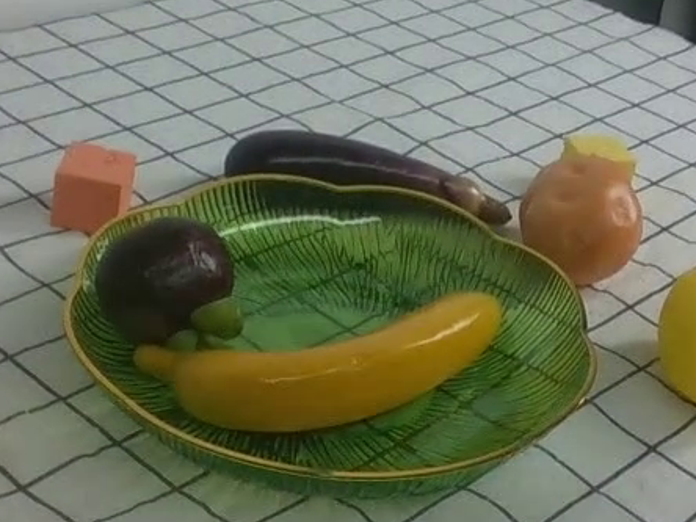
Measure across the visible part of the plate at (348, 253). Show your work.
Real span ≈ 24.5 cm
Opposite edges: (66, 309), (592, 367)
Apparent span = √((592 − 66)² + (367 − 309)²) = 529 px
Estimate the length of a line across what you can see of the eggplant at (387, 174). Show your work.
Real span ≈ 14.9 cm
Opposite edges: (232, 146), (486, 193)
Apparent span = √((486 − 232)² + (193 − 146)²) = 258 px
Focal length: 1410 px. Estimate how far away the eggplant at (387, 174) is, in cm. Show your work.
Distance = focal length × real span / apparent span = 1410 × 14.9 / 258 = 81.4 cm
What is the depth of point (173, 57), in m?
0.98
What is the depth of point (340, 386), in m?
0.62
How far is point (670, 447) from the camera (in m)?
0.68
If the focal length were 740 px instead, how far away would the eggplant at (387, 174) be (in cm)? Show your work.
Distance = focal length × real span / apparent span = 740 × 14.9 / 258 = 42.7 cm
